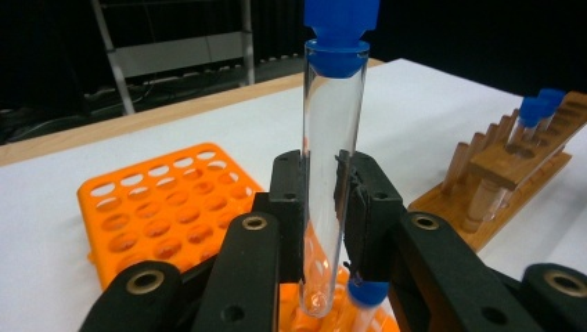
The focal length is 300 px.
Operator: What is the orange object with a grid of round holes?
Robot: A test tube rack
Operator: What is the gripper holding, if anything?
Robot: It is holding a clear, empty-looking test tube with a blue cap.
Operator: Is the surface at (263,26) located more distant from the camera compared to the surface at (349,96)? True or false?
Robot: True
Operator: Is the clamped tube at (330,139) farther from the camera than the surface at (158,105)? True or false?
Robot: False
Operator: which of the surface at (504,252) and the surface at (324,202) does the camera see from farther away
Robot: The surface at (504,252)
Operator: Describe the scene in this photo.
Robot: A black gripper is working above a white tabletop with a light wooden edge. An orange rack with round holes sits on the left, and a wooden rack holding blue-capped tubes stands on the right. The background is mostly dark, with a pale metal frame at the upper left.
